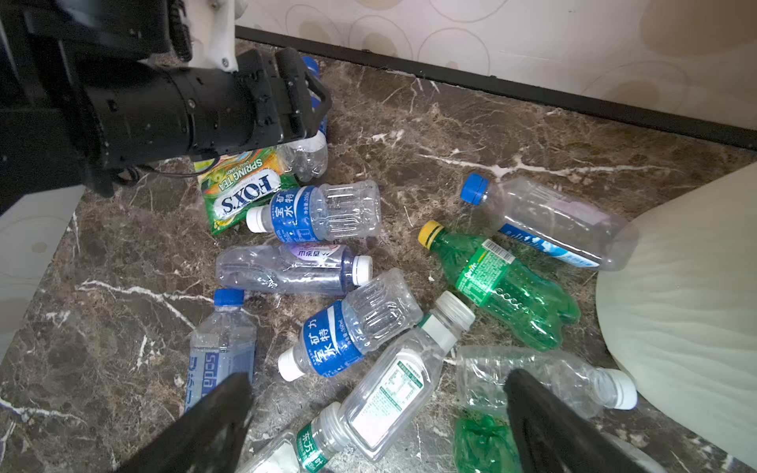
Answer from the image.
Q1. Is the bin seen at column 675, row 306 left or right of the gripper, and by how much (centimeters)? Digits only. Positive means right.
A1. +21.4

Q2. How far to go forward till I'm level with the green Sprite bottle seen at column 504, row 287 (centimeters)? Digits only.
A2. 13.7

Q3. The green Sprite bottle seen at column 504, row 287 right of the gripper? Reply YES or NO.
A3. YES

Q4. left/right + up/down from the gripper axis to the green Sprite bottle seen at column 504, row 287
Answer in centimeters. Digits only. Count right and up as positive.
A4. [+12.0, -6.5]

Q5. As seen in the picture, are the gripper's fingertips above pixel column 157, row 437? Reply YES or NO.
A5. YES

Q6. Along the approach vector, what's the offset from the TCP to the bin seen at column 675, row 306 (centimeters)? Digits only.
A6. 8.2

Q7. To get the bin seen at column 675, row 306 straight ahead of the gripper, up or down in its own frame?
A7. down

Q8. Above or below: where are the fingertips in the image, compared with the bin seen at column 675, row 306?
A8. below

